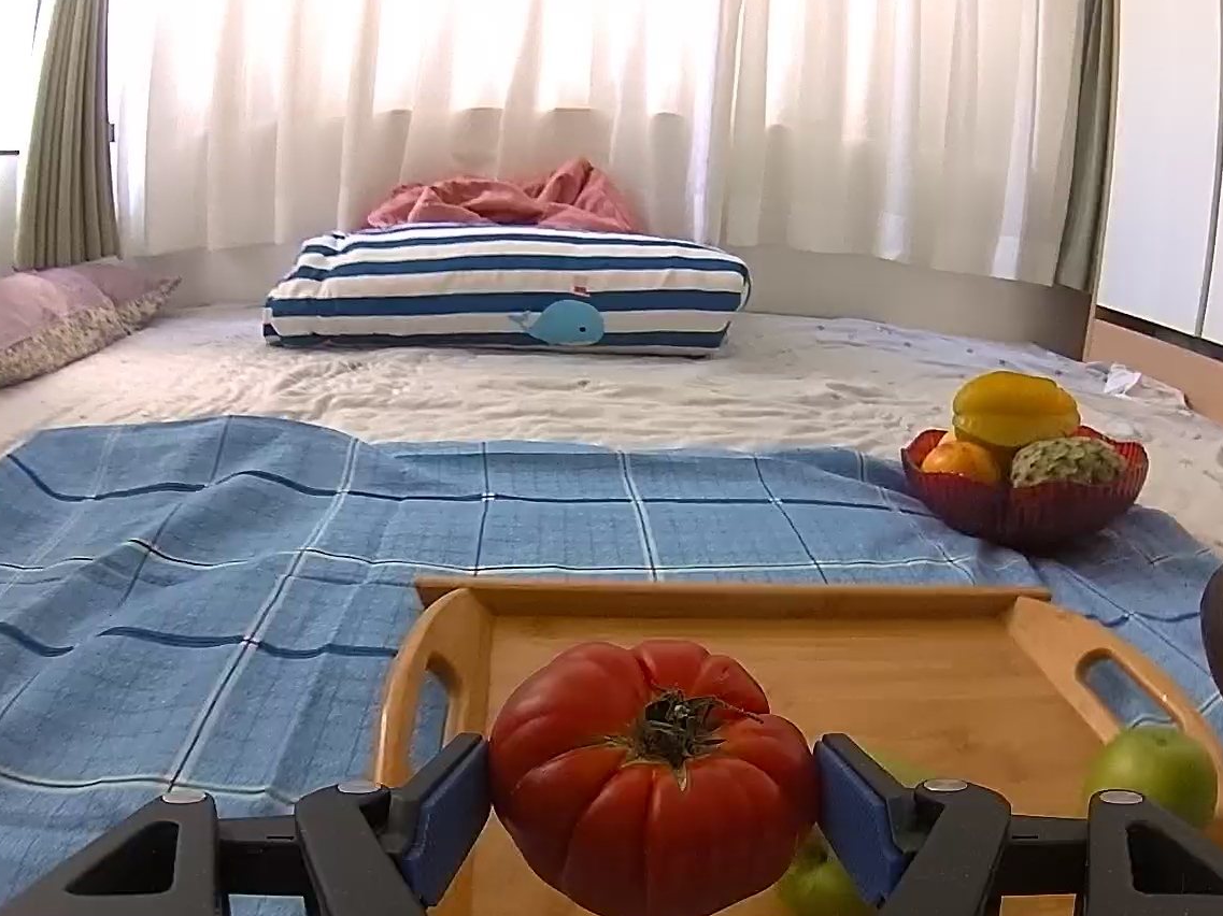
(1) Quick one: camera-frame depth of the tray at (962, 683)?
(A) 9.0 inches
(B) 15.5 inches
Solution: (B) 15.5 inches
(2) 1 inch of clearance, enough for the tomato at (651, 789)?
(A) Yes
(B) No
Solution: (B) No
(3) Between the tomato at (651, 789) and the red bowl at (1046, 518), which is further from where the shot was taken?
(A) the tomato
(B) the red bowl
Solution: (B) the red bowl
